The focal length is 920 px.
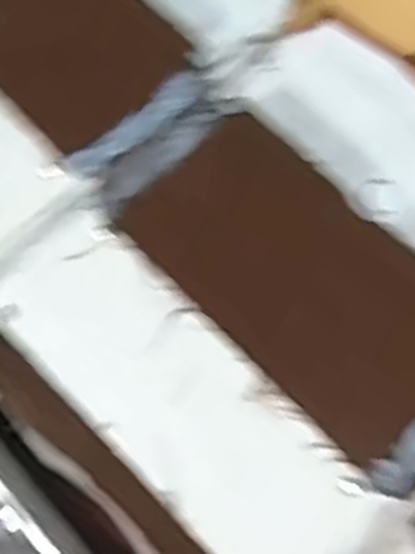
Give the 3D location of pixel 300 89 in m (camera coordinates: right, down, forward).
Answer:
(0.059, -0.121, 0.587)

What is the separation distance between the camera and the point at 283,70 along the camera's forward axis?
0.591 metres

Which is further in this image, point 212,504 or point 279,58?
point 279,58

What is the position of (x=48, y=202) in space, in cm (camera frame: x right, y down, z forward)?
(-9.7, -4.6, 55.4)

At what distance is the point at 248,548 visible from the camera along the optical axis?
1.654 feet

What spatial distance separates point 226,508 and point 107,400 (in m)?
0.087

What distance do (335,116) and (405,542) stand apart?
255 mm

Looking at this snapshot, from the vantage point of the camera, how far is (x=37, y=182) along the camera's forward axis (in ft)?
1.827

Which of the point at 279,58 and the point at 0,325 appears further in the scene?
the point at 279,58

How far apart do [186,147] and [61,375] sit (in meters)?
0.164

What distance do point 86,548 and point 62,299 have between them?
28.6 centimetres

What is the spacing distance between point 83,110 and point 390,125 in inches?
7.65

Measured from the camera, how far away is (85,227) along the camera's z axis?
0.551m

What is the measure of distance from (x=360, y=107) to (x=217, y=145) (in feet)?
0.317

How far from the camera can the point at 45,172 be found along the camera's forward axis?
0.560 m

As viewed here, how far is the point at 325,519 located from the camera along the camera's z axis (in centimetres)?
51.3

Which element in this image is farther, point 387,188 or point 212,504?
point 387,188

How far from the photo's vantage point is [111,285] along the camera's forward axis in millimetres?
540

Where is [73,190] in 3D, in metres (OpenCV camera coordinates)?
(-0.082, -0.053, 0.557)

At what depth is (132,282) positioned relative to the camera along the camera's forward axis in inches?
21.33

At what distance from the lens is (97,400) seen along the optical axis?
521 mm
